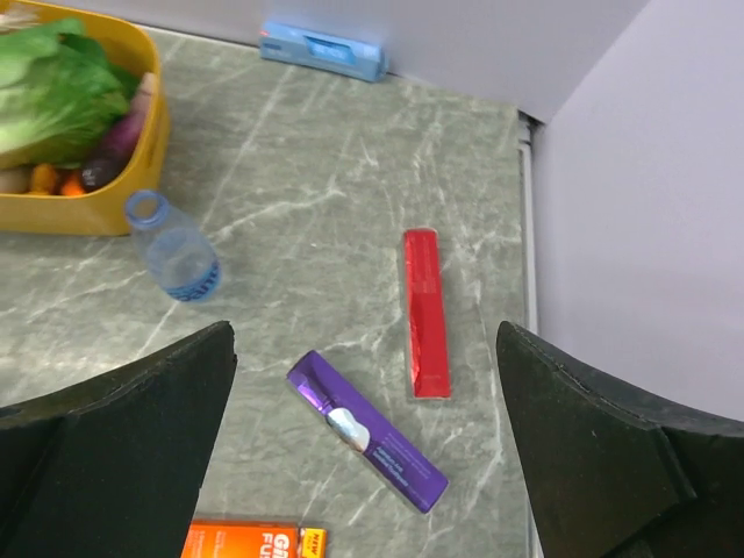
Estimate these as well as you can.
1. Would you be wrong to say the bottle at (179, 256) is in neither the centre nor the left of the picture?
yes
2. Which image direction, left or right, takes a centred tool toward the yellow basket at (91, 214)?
left
